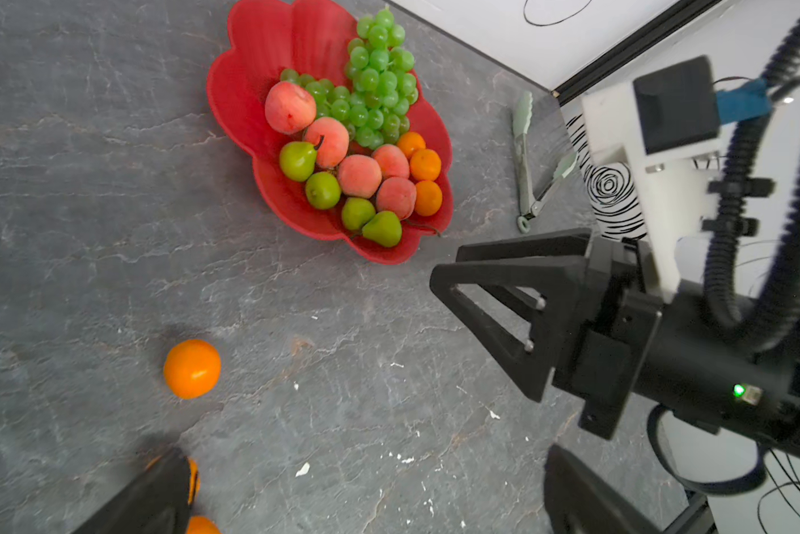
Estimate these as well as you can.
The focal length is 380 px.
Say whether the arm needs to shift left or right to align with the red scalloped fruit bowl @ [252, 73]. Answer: left
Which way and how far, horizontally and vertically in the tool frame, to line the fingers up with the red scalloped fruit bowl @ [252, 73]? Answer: 10.0 cm to the left; 6.4 cm up
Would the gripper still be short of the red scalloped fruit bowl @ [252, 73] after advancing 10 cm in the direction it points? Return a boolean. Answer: True
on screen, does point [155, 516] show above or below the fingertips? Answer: Below
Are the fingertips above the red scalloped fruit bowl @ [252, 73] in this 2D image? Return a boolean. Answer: False
